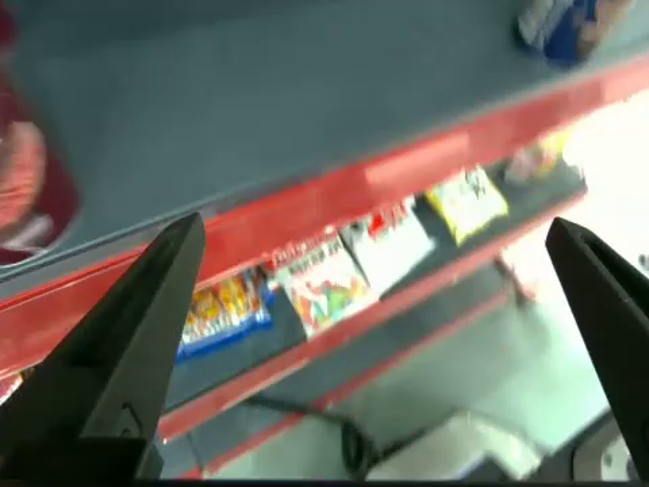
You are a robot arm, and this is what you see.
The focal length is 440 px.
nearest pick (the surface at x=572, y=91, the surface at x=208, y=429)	surface at x=572, y=91
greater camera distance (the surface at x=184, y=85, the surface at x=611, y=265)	surface at x=184, y=85
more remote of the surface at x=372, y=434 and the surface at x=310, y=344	surface at x=372, y=434
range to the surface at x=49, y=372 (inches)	3
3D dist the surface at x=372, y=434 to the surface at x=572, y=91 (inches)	38
